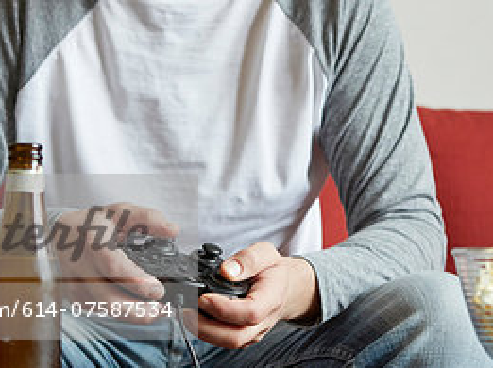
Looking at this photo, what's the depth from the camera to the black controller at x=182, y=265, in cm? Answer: The black controller at x=182, y=265 lies at roughly 152 cm from the camera.
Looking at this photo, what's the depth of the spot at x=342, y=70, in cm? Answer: The spot at x=342, y=70 lies at roughly 202 cm from the camera.
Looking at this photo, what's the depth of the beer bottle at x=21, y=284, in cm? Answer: The beer bottle at x=21, y=284 lies at roughly 140 cm from the camera.
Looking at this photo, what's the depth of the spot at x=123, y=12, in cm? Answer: The spot at x=123, y=12 lies at roughly 202 cm from the camera.
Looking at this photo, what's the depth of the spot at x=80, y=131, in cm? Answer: The spot at x=80, y=131 lies at roughly 196 cm from the camera.
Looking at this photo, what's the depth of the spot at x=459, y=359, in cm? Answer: The spot at x=459, y=359 lies at roughly 162 cm from the camera.
